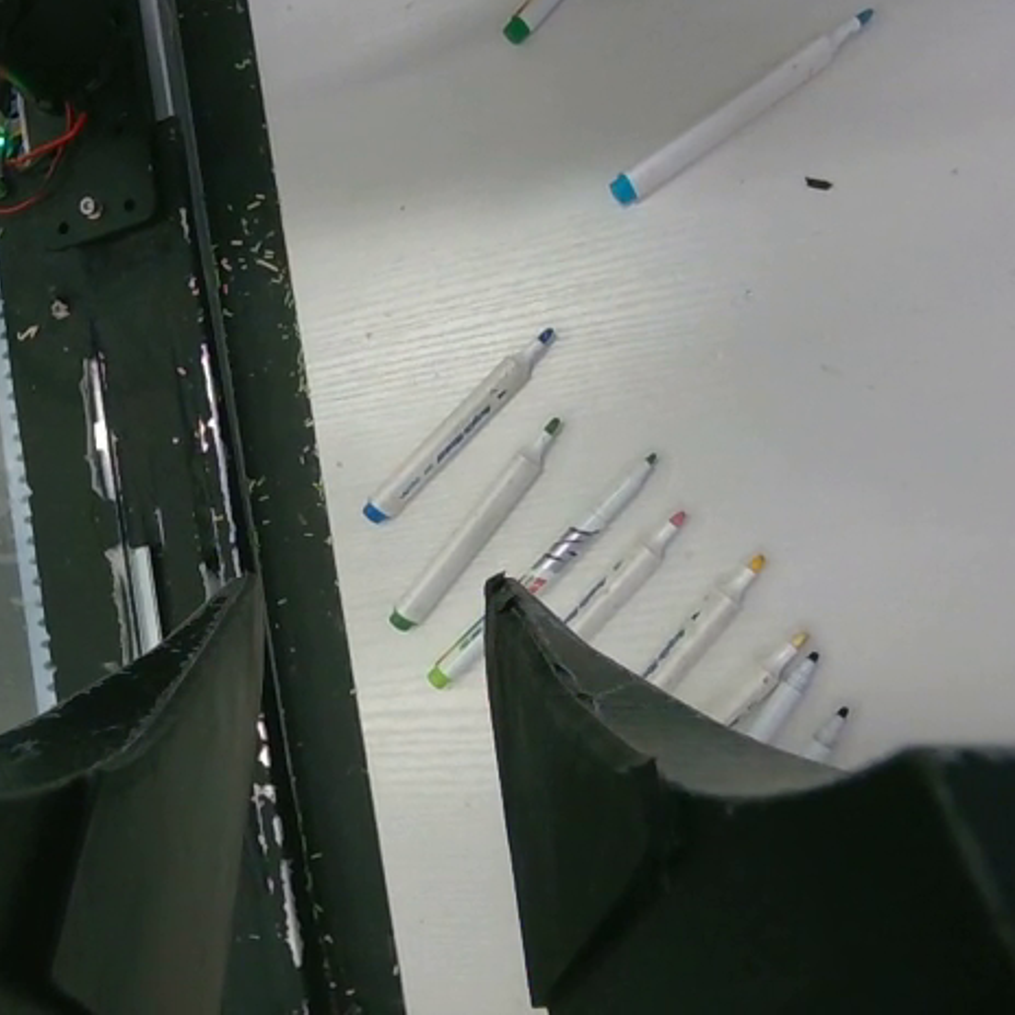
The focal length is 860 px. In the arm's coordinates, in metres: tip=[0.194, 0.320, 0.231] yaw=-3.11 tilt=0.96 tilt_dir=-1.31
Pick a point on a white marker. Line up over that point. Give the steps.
White marker: pixel (523, 469)
Where the gripper would land: (541, 552)
Gap right in the picture: about -0.006 m
Gap up in the picture: about 0.034 m
Picture right, in the arm's axes = (cos(yaw), sin(yaw)) = (cos(-3.11), sin(-3.11)) = (-1.000, -0.032)
Picture up, in the arm's axes = (-sin(yaw), cos(yaw)) = (0.032, -1.000)
Move = gap right * picture right + gap up * picture up = -0.006 * (-1.000, -0.032) + 0.034 * (0.032, -1.000) = (0.007, -0.034) m
New position = tip + move = (0.194, 0.320) + (0.007, -0.034) = (0.201, 0.286) m
Distance to move = sqrt(0.007^2 + (-0.034)^2) = 0.035 m
Already lined up (within 0.02 m)? 0.035 >= 0.02, so no
